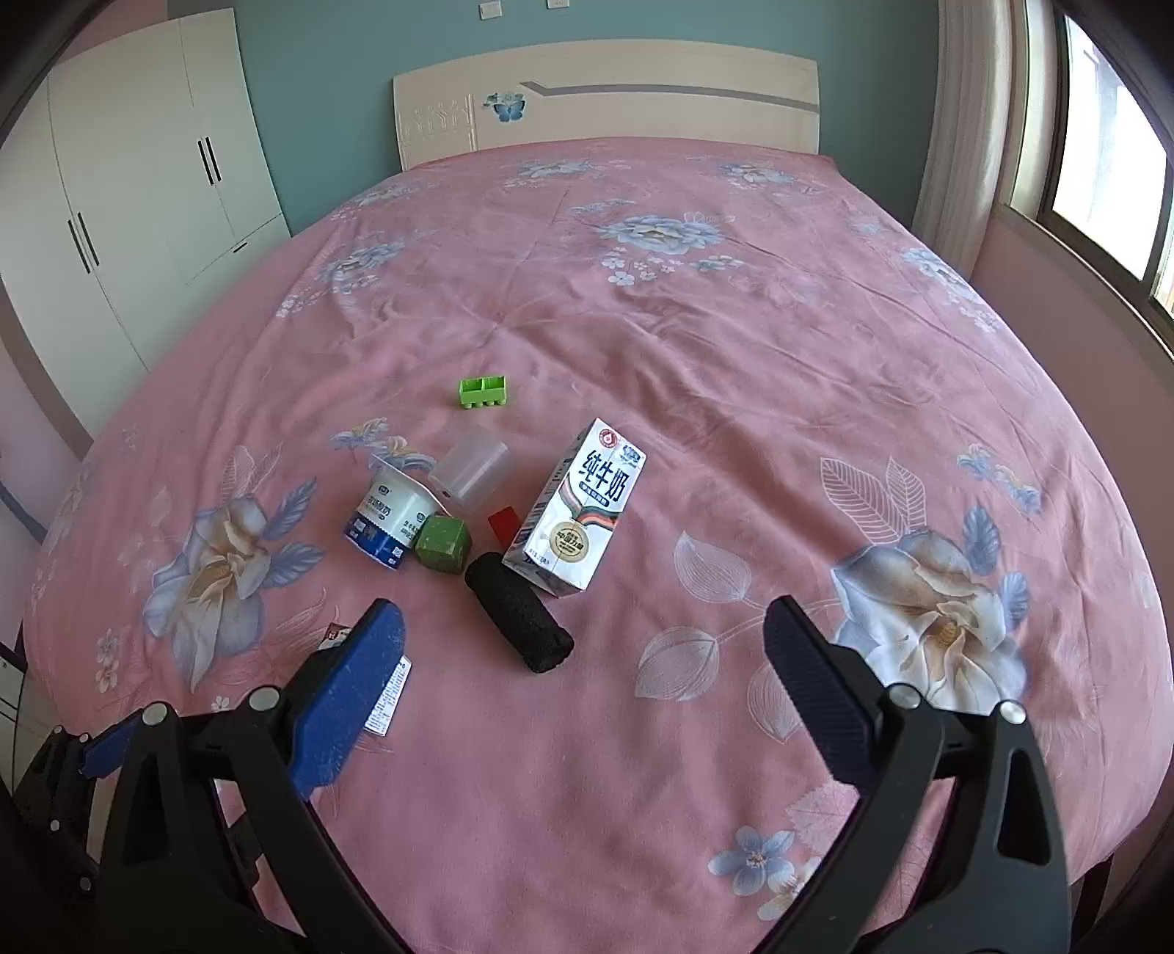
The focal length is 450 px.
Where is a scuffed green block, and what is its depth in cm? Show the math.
Pixel: (442, 544)
Opposite edges: (434, 569), (452, 517)
Size in the image = √((452 - 434)² + (569 - 517)²) = 55 px
True size ≈ 3.9 cm
Depth = focal length · true size / size in the image = 450 · 3.9 / 55 = 31.9 cm
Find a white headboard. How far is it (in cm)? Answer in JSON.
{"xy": [613, 104], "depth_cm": 131.2}
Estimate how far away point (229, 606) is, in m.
0.286
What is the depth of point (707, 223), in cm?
72.8
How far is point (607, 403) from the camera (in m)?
0.414
